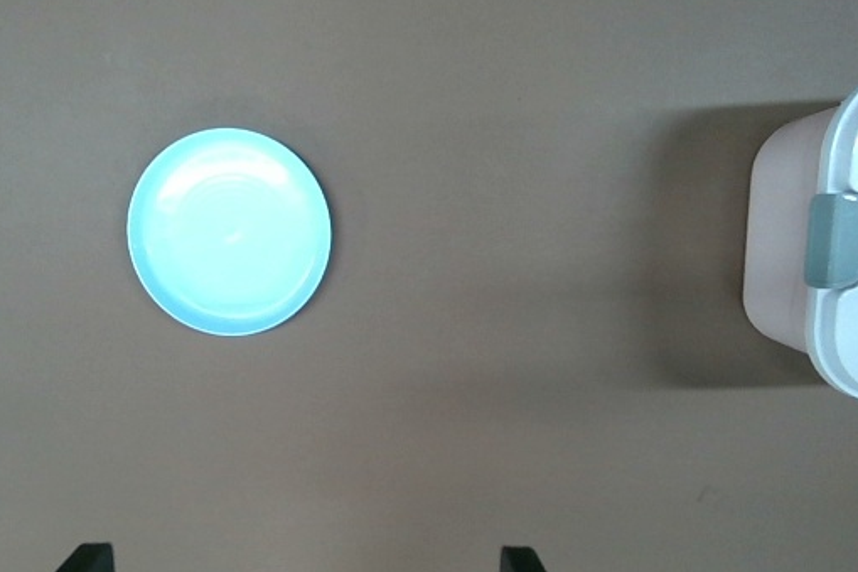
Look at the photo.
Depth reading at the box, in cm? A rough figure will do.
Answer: 44 cm.
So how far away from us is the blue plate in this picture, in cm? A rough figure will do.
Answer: 60 cm.
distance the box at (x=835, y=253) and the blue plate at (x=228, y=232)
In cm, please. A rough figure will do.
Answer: 47 cm.
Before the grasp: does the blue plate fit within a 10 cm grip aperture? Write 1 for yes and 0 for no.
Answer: 0
